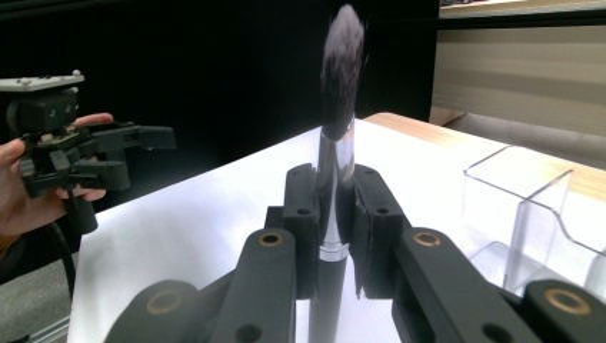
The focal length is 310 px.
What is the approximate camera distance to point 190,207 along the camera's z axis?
43.9 centimetres

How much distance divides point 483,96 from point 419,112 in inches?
15.66

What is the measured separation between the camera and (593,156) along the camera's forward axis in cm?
141.8

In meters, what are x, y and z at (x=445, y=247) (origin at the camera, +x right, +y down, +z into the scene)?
(0.030, 0.016, 0.066)

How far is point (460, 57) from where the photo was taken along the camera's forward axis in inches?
57.93

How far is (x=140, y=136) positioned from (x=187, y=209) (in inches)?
5.39

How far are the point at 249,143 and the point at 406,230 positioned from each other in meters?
0.886

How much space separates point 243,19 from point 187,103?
0.876 ft

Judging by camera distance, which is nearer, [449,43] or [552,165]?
[552,165]

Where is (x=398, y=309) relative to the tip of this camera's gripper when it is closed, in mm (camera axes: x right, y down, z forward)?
(14, 26, -39)

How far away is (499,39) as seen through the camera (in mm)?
1303

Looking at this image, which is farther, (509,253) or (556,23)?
(556,23)

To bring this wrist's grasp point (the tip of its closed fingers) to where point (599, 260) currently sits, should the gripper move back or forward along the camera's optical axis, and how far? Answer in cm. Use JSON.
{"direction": "forward", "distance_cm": 5.3}

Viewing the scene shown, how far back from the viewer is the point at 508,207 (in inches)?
7.95

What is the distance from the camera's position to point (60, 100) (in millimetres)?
290

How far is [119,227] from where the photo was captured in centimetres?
42.9

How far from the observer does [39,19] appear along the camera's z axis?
64.5 centimetres

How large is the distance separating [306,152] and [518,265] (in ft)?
1.186

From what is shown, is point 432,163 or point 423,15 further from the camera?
point 423,15

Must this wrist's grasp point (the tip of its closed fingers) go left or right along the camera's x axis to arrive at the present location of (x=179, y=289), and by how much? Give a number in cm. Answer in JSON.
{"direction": "left", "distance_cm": 3.1}

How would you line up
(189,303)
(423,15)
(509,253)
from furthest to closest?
(423,15), (509,253), (189,303)

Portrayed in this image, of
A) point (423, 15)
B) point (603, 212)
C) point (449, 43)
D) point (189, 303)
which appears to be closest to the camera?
point (189, 303)

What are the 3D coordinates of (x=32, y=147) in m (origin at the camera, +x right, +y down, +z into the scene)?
(-0.243, -0.021, 0.278)

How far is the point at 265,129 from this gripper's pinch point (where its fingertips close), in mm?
846

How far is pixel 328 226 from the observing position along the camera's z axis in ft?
0.281

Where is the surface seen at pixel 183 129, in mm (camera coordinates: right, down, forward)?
(-321, -112, 838)

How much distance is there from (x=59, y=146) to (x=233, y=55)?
62.5 centimetres
